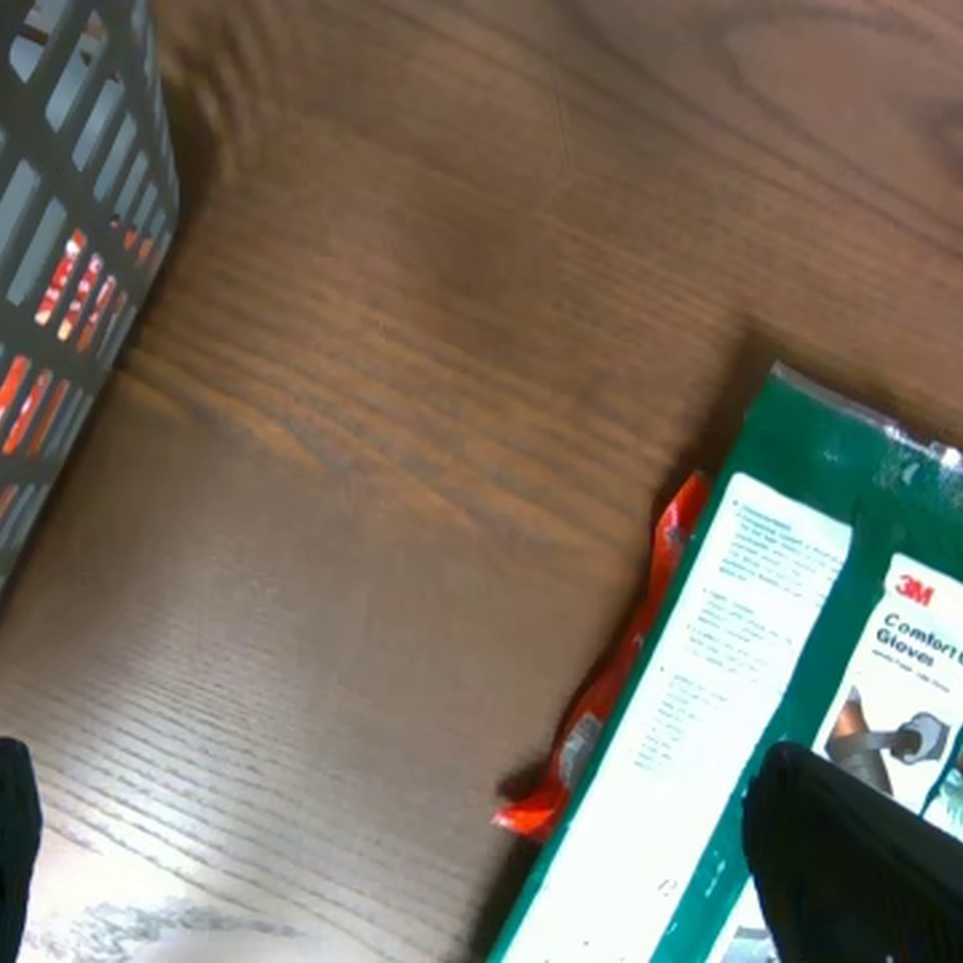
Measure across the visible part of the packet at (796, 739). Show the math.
Actual size ~ 12.4 cm
Endpoints: (641, 664), (927, 803)
Size in pixels = sqrt((927 - 641)**2 + (803 - 664)**2) = 318 px
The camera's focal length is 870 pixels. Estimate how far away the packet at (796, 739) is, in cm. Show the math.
Distance from the camera = focal length * actual size / size in pixels = 870 * 12.4 / 318 = 33.9 cm
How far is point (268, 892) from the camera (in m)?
0.360
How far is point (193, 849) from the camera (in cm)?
35.9
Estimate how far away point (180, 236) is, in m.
0.373
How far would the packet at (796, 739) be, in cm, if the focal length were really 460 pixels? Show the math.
Distance from the camera = focal length * actual size / size in pixels = 460 * 12.4 / 318 = 17.9 cm
